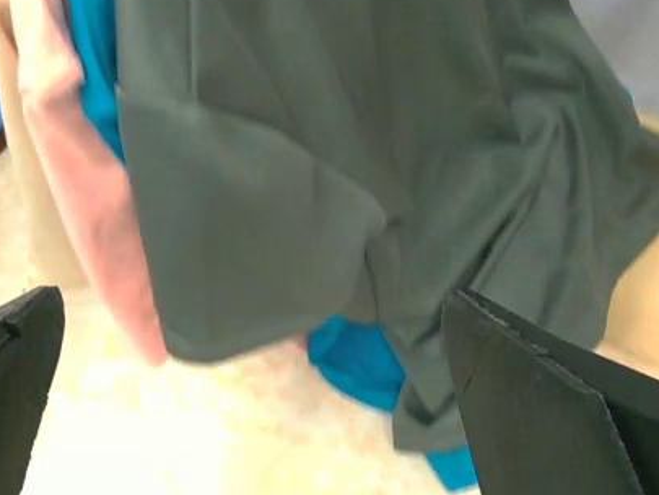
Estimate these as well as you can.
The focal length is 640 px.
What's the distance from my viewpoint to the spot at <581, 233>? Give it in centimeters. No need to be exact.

54 centimeters

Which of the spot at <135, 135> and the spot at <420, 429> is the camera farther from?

the spot at <420, 429>

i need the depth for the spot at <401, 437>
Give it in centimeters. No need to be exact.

50 centimeters

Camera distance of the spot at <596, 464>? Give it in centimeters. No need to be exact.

9 centimeters

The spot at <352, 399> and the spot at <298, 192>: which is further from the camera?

the spot at <352, 399>

